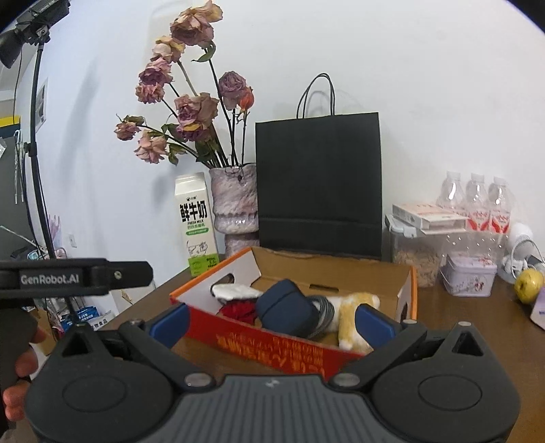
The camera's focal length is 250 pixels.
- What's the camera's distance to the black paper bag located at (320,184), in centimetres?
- approximately 45.6 cm
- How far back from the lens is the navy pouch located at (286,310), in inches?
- approximately 12.3 in
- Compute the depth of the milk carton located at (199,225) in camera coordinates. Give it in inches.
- approximately 21.4 in
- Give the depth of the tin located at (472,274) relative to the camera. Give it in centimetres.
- approximately 36.2 cm
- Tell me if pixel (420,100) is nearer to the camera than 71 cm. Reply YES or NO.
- YES
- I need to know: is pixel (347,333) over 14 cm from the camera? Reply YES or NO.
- YES
